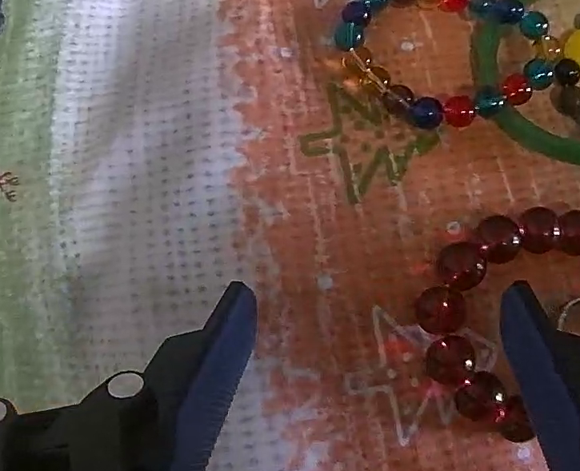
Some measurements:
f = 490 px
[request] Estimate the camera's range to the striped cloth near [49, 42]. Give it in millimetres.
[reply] It's 161 millimetres away.
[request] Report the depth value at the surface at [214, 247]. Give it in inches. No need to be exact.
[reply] About 5 inches.
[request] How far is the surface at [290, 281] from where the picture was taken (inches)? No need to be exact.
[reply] Depth: 5 inches.
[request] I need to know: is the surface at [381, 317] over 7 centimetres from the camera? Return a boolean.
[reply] True
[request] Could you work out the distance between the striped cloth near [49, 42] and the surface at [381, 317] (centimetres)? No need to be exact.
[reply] roughly 15 centimetres
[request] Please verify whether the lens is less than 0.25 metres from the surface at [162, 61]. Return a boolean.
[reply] True
